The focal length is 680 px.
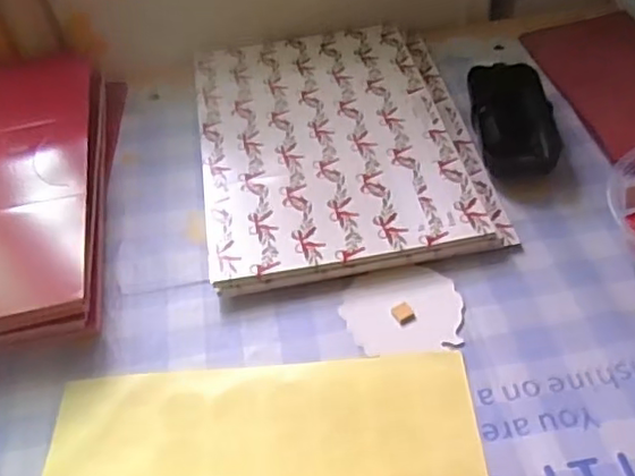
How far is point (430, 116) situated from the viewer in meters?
0.492

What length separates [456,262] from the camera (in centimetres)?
41.7

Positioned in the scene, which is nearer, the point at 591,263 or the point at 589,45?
the point at 591,263

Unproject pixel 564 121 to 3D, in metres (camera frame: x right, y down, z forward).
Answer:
(0.180, -0.085, 0.496)

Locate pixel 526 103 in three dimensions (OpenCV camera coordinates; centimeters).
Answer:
(15.1, -9.7, 49.0)

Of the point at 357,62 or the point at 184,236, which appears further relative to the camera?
the point at 357,62

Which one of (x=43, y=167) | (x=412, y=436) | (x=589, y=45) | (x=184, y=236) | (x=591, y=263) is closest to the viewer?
(x=412, y=436)

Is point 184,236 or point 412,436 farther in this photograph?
point 184,236

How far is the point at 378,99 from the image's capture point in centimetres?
51.4

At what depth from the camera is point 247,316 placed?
15.88 inches

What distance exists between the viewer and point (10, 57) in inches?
22.42

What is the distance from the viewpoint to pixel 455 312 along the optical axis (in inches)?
15.45

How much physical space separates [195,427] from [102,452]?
49mm

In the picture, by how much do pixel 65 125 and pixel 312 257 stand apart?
24.8 centimetres

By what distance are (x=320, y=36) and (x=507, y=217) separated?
24.9 centimetres

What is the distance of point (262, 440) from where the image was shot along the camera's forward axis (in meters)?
0.346

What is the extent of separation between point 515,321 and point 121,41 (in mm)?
395

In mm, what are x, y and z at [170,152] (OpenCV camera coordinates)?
(-110, -64, 508)

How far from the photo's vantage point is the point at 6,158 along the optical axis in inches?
19.55

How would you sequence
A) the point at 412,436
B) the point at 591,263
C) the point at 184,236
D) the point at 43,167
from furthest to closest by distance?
the point at 43,167
the point at 184,236
the point at 591,263
the point at 412,436

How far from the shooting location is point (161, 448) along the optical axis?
1.139ft

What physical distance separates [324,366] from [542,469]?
12.1 centimetres

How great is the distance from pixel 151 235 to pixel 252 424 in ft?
0.530
